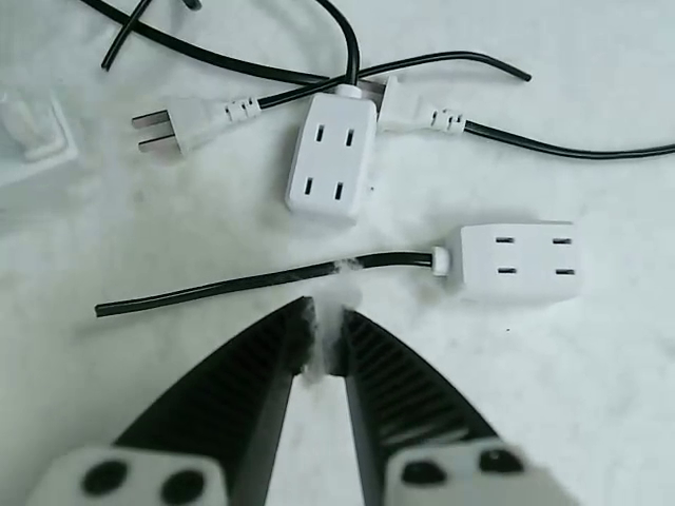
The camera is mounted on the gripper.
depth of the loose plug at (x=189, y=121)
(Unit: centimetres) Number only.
19.8
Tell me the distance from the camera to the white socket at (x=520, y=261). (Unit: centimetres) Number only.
17.8
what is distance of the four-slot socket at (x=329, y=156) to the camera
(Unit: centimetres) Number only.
18.3
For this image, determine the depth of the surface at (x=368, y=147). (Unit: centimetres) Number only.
18.3
